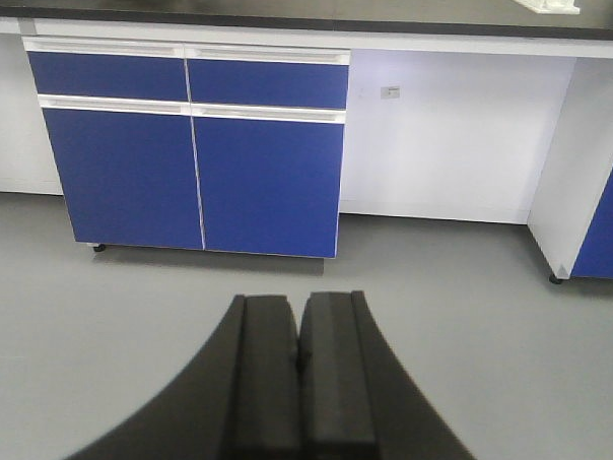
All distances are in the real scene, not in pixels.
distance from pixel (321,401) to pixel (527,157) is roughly 1.7 m
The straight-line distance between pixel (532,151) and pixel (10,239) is 1.7 m.
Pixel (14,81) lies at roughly 1.6 m from the camera.
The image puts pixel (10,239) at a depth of 1.6 m.
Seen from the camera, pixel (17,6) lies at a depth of 1.1 m.
